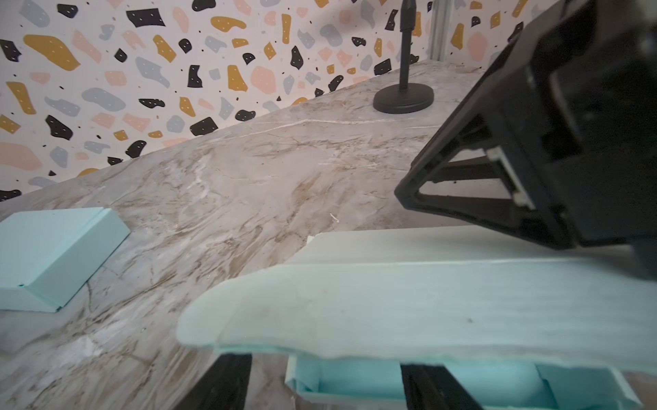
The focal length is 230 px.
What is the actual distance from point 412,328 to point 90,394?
0.250 m

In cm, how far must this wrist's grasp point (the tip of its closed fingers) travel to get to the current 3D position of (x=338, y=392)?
8.2

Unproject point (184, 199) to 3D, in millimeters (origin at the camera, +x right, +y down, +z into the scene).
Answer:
(-210, -23, 346)

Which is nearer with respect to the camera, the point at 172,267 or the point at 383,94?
the point at 172,267

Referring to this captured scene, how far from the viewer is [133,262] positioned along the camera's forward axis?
0.270 metres

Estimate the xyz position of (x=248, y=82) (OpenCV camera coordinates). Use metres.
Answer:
(-0.176, -0.291, 0.539)

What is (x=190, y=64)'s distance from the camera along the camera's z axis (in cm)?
48.1

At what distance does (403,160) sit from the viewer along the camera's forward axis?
1.057ft

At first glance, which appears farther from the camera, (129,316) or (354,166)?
(354,166)

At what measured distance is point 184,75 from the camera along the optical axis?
1.593 ft

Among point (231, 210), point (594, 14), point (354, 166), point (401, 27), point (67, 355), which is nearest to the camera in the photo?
point (594, 14)

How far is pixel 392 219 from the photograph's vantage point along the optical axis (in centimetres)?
24.9

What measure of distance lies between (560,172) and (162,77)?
62.2 centimetres

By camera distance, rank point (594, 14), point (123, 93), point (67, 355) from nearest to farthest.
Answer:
point (594, 14)
point (67, 355)
point (123, 93)

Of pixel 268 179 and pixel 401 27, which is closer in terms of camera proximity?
pixel 268 179

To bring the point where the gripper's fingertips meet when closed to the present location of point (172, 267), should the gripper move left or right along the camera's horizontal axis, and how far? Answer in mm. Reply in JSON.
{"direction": "left", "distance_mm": 166}

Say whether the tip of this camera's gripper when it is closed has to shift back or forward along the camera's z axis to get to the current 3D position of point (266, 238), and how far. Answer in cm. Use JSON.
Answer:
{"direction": "forward", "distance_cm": 16.7}

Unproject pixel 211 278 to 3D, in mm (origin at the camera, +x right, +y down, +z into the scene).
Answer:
(-115, 60, 235)

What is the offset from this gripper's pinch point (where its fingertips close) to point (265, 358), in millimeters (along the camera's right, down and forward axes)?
(-44, 50, 80)

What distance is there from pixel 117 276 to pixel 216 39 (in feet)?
1.505

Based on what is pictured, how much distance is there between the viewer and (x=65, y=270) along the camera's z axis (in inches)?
9.36

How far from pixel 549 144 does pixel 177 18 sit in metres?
0.603

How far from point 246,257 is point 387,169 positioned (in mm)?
208

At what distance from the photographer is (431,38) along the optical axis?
0.656 meters

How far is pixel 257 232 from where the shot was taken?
270 mm

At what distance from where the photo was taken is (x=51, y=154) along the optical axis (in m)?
0.462

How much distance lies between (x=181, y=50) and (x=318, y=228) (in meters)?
0.475
